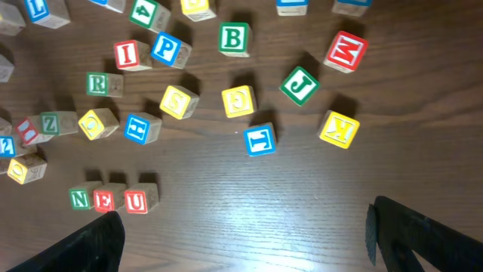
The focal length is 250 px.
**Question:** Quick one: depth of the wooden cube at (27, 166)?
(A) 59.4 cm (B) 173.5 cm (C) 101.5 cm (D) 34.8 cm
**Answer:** D

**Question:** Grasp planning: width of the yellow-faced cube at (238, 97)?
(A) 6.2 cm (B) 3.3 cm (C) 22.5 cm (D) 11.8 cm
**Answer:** B

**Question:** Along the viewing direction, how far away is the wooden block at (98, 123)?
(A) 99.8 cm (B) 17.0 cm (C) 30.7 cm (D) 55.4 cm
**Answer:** C

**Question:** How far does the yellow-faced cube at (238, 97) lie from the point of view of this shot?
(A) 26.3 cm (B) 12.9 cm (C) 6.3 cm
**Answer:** A

